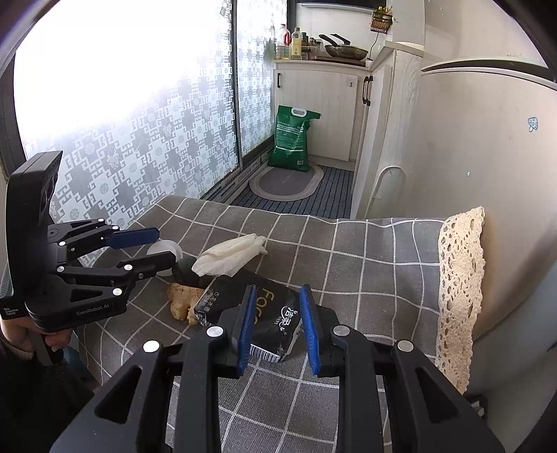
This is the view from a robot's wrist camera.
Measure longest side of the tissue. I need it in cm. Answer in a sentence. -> It's about 6.0 cm long.
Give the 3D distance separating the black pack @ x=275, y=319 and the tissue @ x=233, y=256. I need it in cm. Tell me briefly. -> Around 5.5 cm.
